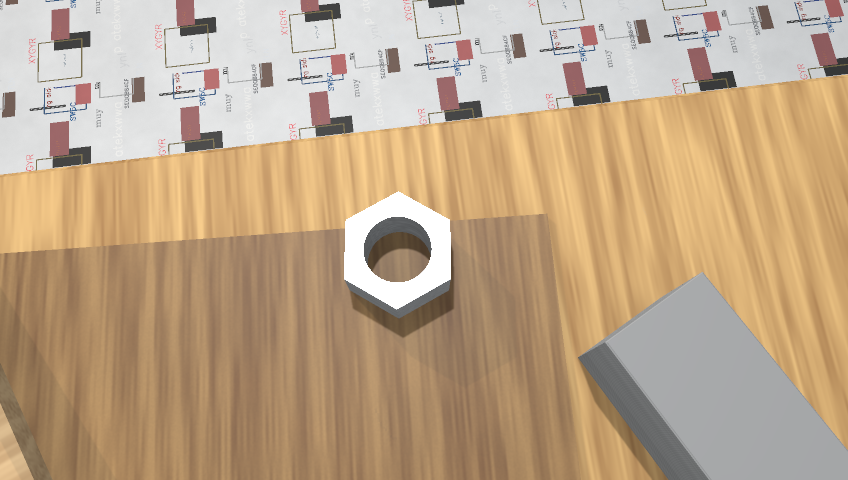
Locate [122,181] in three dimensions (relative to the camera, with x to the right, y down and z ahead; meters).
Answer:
(-0.103, -0.020, 0.248)

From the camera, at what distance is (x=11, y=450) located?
8.34 inches

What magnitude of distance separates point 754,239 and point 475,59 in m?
0.77

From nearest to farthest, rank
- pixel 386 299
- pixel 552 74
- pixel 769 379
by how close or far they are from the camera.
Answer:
pixel 769 379 → pixel 386 299 → pixel 552 74

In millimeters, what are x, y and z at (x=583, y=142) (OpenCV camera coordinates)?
(55, -34, 251)

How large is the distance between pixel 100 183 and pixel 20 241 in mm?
32

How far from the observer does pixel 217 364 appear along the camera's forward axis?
0.750 ft

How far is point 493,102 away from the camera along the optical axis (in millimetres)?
949

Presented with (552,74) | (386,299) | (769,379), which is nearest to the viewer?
(769,379)

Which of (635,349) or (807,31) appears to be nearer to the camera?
(635,349)

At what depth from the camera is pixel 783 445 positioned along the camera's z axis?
18.8 cm

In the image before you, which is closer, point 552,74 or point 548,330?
point 548,330

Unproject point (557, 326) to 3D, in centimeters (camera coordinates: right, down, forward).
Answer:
(4.2, 2.8, 23.1)

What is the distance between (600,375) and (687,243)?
0.186ft

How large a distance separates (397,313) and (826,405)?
13.7 cm

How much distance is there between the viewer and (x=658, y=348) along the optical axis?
19.5 centimetres

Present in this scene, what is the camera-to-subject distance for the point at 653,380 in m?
0.19

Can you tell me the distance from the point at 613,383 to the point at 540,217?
0.06 m

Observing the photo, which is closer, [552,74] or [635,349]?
[635,349]

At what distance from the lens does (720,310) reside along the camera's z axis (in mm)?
197

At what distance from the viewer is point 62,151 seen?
93.3cm

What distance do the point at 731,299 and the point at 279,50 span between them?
0.84m

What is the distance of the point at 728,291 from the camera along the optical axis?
0.777 ft
